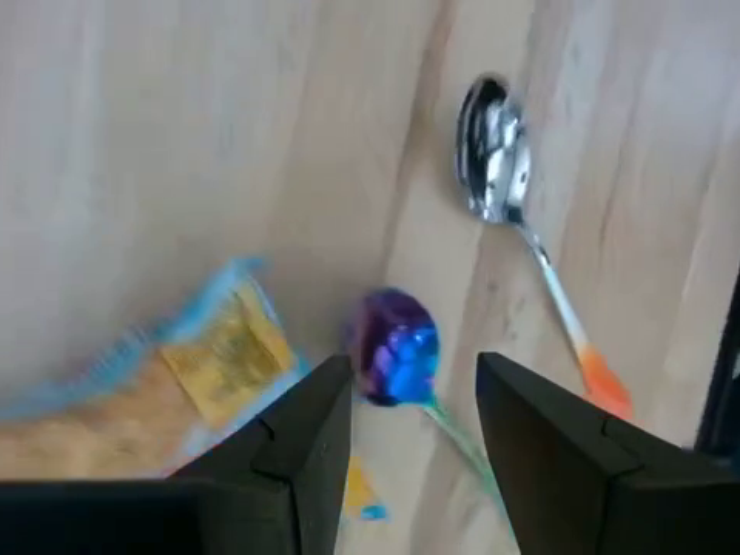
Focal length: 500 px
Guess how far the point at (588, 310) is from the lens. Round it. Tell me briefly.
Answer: It's about 10 inches away.
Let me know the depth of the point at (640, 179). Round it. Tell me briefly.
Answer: Maybe 10 inches.
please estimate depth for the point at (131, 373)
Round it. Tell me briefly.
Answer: That's 6 inches.
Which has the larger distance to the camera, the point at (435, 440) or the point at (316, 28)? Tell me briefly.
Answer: The farther one is the point at (435, 440).
